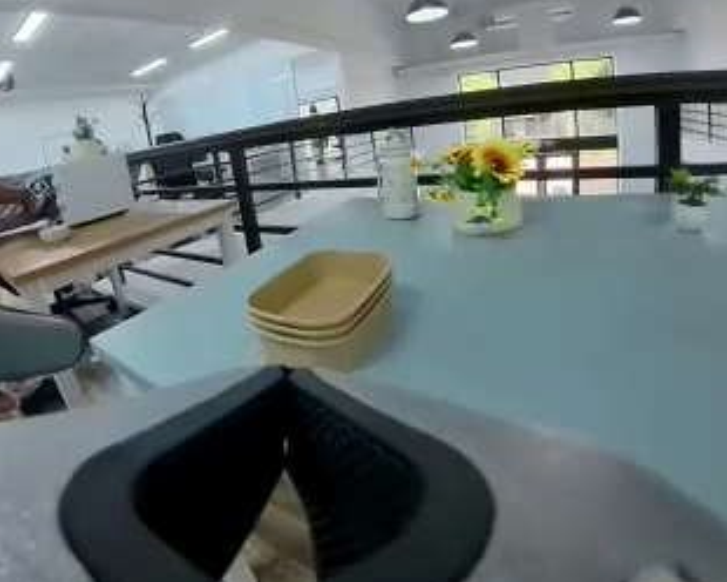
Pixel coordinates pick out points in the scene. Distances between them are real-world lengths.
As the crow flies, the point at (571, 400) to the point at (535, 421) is 4 centimetres.
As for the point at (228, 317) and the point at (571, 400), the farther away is the point at (228, 317).
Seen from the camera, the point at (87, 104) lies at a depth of 352 centimetres.
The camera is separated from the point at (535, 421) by 28 centimetres.
